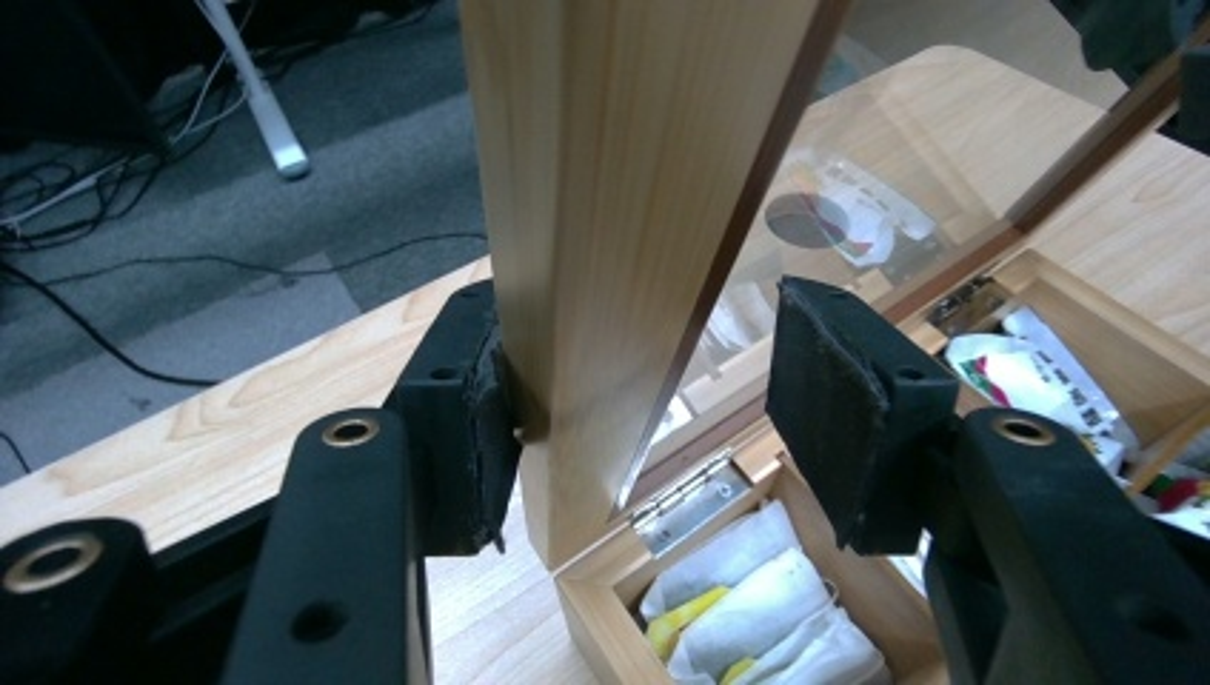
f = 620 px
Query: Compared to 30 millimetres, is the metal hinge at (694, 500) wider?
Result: Nope.
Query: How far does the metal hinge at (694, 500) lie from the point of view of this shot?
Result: I'd say 190 millimetres.
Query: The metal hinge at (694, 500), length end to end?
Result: I make the metal hinge at (694, 500) about 36 millimetres.
